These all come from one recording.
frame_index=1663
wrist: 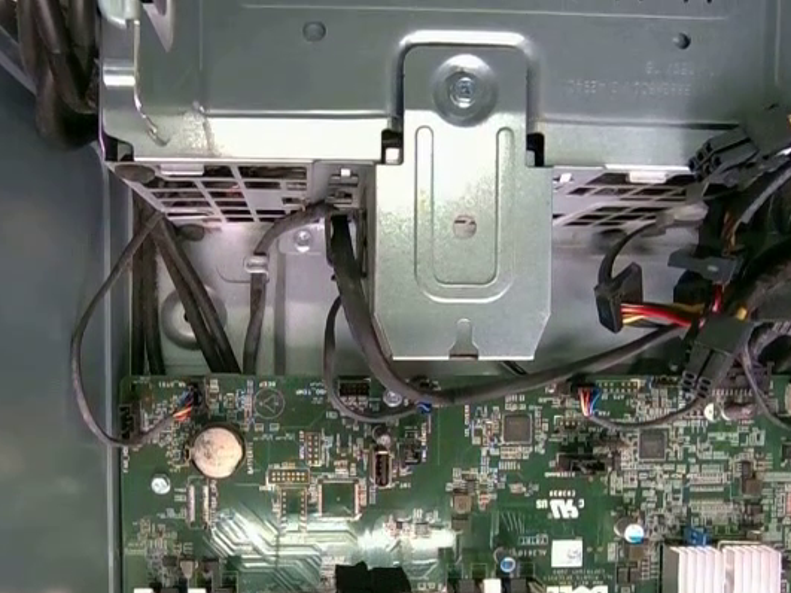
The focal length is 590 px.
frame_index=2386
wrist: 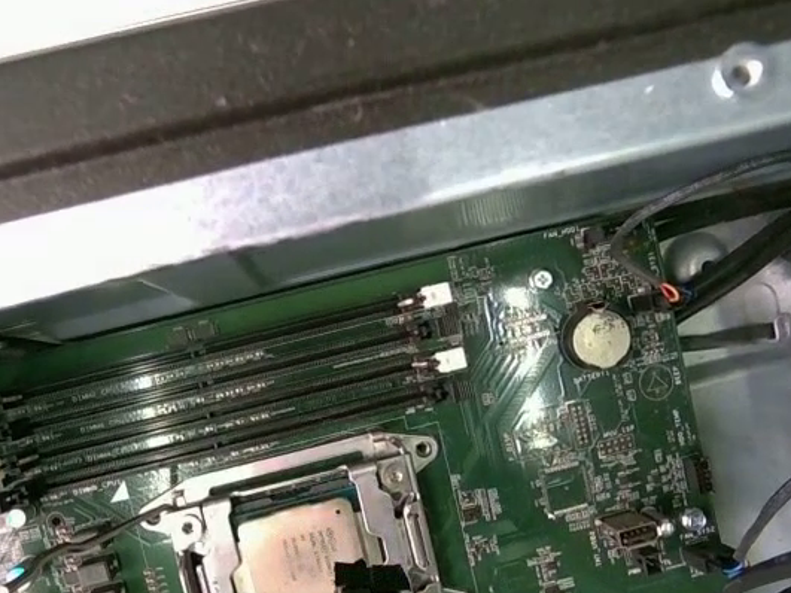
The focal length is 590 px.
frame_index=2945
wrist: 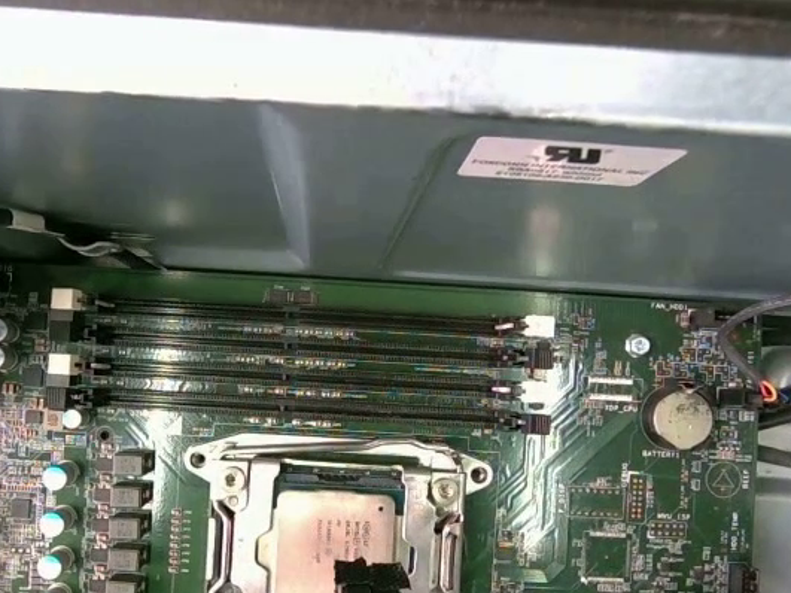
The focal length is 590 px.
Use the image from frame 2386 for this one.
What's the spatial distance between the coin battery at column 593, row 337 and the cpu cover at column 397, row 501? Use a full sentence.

A straight line from the coin battery at column 593, row 337 to the cpu cover at column 397, row 501 would be 8.6 centimetres long.

